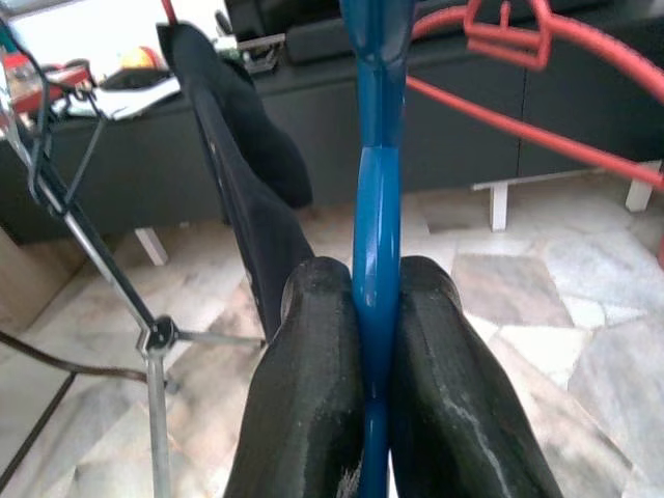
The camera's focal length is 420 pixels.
Prompt: How far is the spot at (70, 467) from me, looking through this camera?
A: 91.8 cm
B: 128.9 cm
Response: A

Prompt: how far away is the spot at (612, 445) from the camera in this shot
A: 109.3 cm
B: 75.4 cm
Response: B

Prompt: From where this photo was taken, how far away is the spot at (634, 381)?
A: 155.3 cm
B: 83.7 cm
C: 24.3 cm
D: 45.1 cm
Response: B

Prompt: how far is it the spot at (510, 280) to the spot at (451, 322)
A: 169.6 cm
B: 255.7 cm
C: 112.5 cm
Response: C

Prompt: Estimate the distance from the camera to the spot at (439, 313).
A: 3.3 cm
B: 7.2 cm
Response: B

